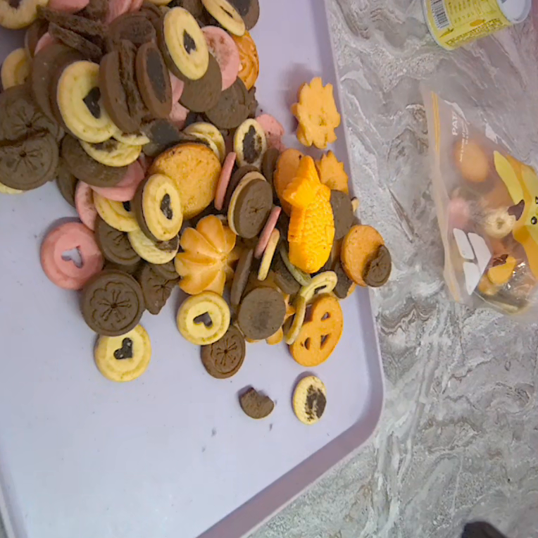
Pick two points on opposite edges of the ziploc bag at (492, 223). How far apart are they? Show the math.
Real size: about 19.6 cm
Opposite edges: (478, 111), (503, 311)
Size in pixels = sqrt((503 - 478)^2 + (311 - 111)^2) = 202 px
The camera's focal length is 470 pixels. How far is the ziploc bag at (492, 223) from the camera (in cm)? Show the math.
Distance from the camera = focal length * real size / size in pixels = 470 * 19.6 / 202 = 45.6 cm
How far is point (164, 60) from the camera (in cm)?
21.9
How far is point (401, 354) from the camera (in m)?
0.406
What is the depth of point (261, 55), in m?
0.308
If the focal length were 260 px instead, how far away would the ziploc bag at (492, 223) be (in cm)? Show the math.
Distance from the camera = focal length * real size / size in pixels = 260 * 19.6 / 202 = 25.2 cm
